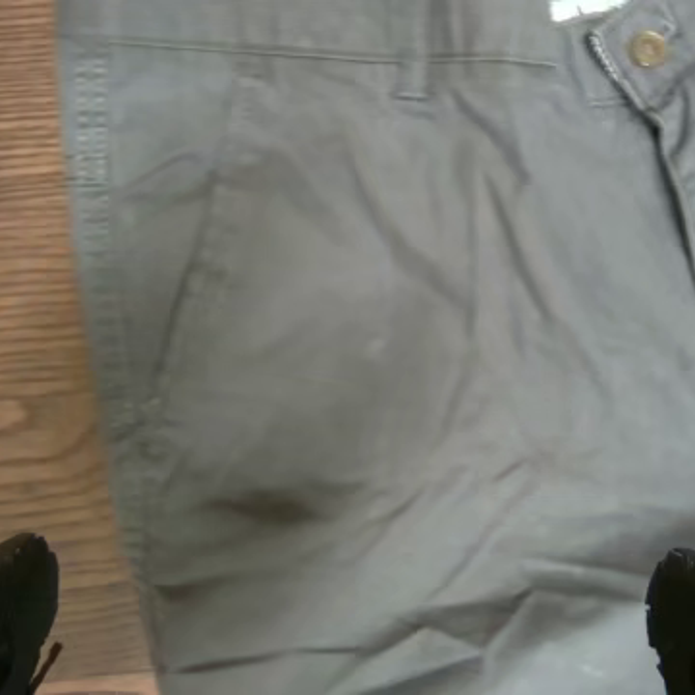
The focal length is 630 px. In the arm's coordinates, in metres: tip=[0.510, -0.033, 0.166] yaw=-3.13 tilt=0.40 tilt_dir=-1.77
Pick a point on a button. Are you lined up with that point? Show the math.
Button: pixel (649, 45)
Spot straight below the gripper: (318, 401)
Error right in the picture: about 0.139 m
Error up in the picture: about 0.152 m
Picture right, in the arm's axes = (cos(yaw), sin(yaw)) = (cos(-3.13), sin(-3.13)) = (-1.000, -0.012)
Picture up, in the arm's axes = (-sin(yaw), cos(yaw)) = (0.012, -1.000)
Move = error right * picture right + error up * picture up = 0.139 * (-1.000, -0.012) + 0.152 * (0.012, -1.000) = (-0.137, -0.154) m
Target = tip + move = (0.510, -0.033) + (-0.137, -0.154) = (0.373, -0.187) m
Distance to move = sqrt((-0.137)^2 + (-0.154)^2) = 0.206 m
Lined up (within 0.02 m)? 0.206 >= 0.02, so no
